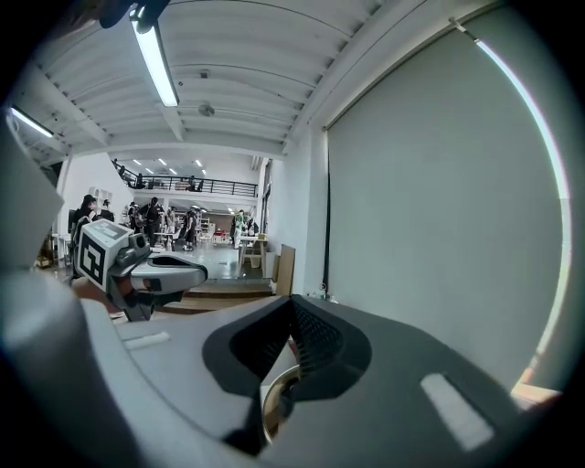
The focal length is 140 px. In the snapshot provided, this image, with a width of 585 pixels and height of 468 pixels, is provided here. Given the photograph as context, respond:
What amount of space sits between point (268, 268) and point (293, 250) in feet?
3.181

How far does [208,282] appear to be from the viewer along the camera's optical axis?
2.148m

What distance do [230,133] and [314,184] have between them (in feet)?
6.312

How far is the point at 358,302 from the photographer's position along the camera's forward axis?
3.394 feet

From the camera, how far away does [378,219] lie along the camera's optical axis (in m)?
0.921

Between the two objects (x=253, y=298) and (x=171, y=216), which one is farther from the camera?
(x=171, y=216)

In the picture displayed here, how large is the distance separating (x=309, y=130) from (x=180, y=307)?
292.6 centimetres

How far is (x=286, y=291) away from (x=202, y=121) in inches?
117.35

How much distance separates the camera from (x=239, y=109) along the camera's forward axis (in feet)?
5.009

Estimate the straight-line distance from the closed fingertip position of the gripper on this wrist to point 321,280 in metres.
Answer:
1.557

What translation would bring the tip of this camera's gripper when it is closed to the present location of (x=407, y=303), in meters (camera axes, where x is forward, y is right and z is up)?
(0.543, 0.712, -0.393)

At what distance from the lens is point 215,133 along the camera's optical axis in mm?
2005

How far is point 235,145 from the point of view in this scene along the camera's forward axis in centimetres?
214.3

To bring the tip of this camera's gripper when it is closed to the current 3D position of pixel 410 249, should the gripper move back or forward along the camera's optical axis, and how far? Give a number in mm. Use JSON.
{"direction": "forward", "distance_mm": 572}

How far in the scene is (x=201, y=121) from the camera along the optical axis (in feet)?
5.426

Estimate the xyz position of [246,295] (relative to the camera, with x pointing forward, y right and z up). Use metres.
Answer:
(2.055, -0.740, -1.053)

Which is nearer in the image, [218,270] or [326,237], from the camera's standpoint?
[326,237]

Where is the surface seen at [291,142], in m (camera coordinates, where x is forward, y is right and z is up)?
(2.039, -0.020, 1.439)

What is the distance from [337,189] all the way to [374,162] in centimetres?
50.1

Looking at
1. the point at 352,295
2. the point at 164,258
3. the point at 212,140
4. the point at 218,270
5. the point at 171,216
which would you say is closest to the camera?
the point at 164,258

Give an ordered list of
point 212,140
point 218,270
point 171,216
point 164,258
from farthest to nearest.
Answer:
point 171,216 → point 218,270 → point 212,140 → point 164,258

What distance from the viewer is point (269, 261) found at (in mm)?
2561

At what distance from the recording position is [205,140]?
1.962 m

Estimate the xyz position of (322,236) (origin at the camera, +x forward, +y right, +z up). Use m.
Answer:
(1.538, 0.336, -0.066)

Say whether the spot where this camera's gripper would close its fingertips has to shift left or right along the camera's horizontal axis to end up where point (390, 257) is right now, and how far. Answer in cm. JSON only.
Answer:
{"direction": "right", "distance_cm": 66.8}

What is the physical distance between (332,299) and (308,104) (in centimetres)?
229.9
